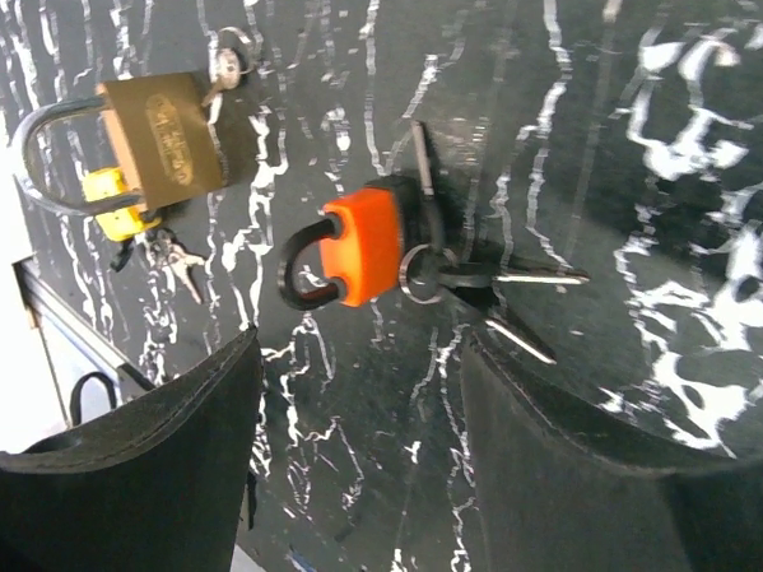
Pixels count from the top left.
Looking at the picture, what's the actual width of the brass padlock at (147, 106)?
56 mm

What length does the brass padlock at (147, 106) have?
99 mm

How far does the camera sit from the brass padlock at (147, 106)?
283 mm

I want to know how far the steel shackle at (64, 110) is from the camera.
257 mm

